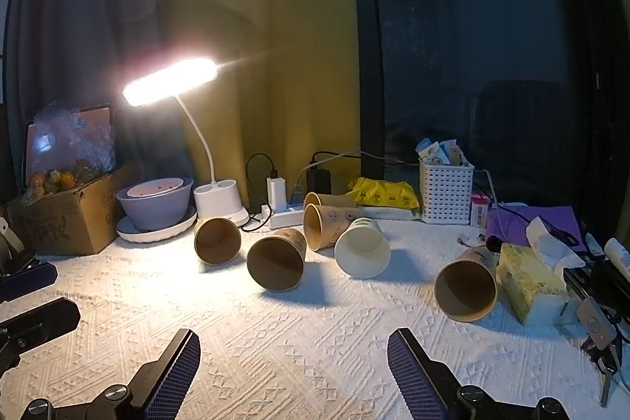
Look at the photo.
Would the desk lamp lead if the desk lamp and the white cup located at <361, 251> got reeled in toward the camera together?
no

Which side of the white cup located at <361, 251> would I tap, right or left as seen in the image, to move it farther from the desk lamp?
left

